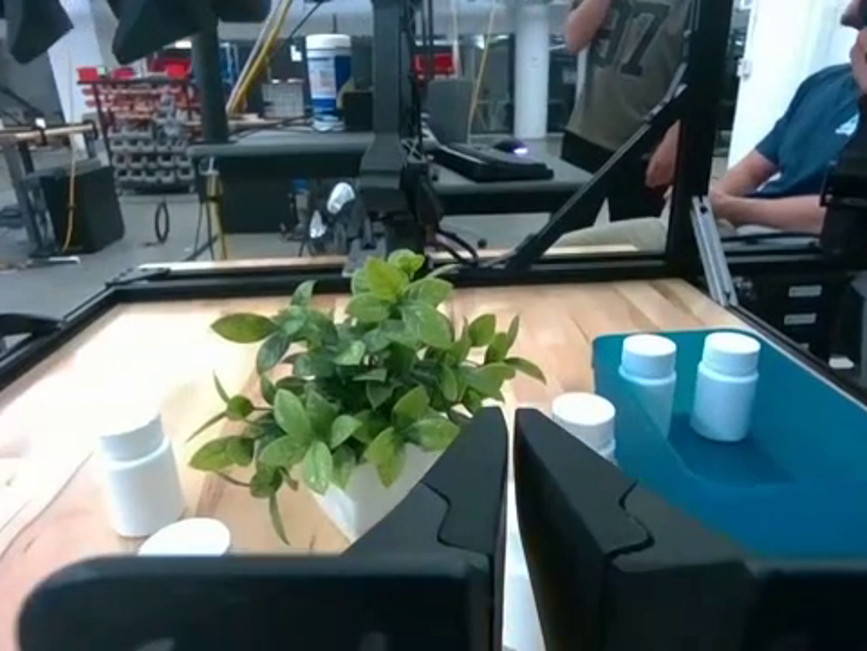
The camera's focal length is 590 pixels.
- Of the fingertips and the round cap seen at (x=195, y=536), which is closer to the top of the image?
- The fingertips
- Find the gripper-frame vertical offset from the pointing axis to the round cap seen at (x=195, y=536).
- Down 10.2 cm
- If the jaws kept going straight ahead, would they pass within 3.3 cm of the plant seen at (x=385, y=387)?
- No
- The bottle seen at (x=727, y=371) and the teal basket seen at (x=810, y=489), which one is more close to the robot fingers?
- The teal basket
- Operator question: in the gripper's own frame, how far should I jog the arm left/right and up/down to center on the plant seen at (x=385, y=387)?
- Left 4.4 cm, down 6.4 cm
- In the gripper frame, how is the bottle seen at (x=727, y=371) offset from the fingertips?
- Right 18.0 cm, down 11.2 cm, forward 28.2 cm
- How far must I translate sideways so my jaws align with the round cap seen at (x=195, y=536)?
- Left 11.5 cm
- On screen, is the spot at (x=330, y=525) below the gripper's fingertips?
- Yes
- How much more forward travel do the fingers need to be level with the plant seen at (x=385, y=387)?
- 15.5 cm
